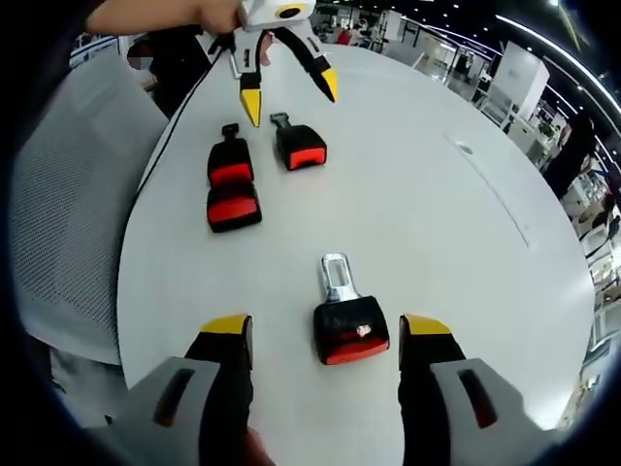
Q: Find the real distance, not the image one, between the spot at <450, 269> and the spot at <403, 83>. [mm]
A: 694 mm.
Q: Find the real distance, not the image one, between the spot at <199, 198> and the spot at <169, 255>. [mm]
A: 76 mm.
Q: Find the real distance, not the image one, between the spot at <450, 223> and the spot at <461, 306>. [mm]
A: 111 mm.
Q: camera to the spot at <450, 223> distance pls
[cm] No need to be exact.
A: 23 cm.
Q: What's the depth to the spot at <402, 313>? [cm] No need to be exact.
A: 16 cm.
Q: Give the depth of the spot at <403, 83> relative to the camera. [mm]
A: 547 mm.
